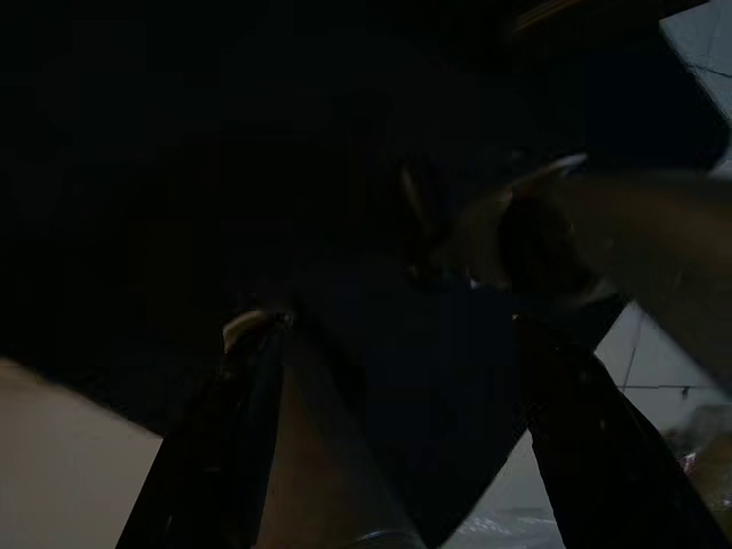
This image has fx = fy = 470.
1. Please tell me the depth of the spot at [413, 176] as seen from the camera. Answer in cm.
roughly 60.8 cm
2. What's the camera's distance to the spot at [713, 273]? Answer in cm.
roughly 17.5 cm
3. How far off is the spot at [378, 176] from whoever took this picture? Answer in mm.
roughly 606 mm
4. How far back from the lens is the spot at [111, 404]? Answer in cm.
roughly 54.5 cm
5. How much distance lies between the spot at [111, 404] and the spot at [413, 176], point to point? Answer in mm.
roughly 461 mm
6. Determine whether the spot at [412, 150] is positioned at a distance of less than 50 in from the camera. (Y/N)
Y
